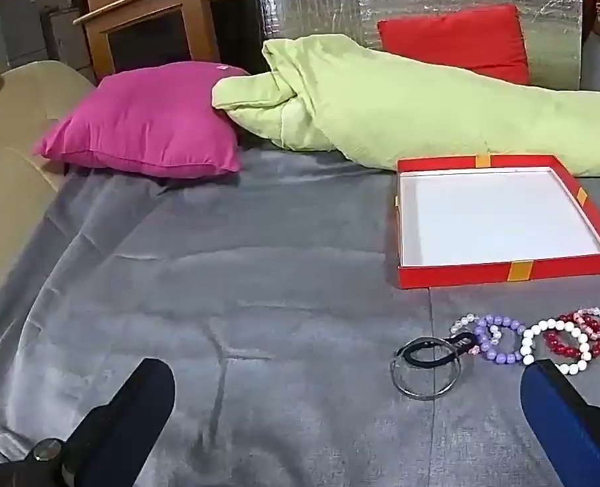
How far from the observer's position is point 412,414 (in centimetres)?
31.0

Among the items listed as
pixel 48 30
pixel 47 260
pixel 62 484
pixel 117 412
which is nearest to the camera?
pixel 62 484

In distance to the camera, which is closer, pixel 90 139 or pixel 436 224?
pixel 436 224

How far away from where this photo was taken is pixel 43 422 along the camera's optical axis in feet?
1.225

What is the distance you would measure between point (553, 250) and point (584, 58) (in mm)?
984

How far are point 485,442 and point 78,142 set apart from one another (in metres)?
0.764

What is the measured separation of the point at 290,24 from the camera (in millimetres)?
1118

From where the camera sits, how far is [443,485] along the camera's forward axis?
0.852 feet

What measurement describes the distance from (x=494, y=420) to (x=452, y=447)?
4.2 cm

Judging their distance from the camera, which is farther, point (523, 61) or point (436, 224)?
point (523, 61)

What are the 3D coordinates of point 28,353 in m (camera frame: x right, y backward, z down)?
(-0.379, -0.458, 0.148)

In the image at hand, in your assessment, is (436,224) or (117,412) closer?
(117,412)

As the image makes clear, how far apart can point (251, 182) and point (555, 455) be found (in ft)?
2.333

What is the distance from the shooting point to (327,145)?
2.232 ft

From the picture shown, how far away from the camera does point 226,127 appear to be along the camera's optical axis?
71.8 cm

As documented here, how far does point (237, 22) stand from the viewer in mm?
1118

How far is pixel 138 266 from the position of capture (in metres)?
0.579

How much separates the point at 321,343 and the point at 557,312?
9.62 inches

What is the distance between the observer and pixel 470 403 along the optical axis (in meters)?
0.303

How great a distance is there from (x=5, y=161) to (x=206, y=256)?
1.640ft

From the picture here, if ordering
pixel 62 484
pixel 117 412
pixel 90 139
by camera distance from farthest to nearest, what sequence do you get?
pixel 90 139
pixel 117 412
pixel 62 484

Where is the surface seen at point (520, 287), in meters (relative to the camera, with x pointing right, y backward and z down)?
(0.238, -0.394, 0.048)

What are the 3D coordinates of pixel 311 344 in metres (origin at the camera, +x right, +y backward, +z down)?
(0.011, -0.393, 0.099)
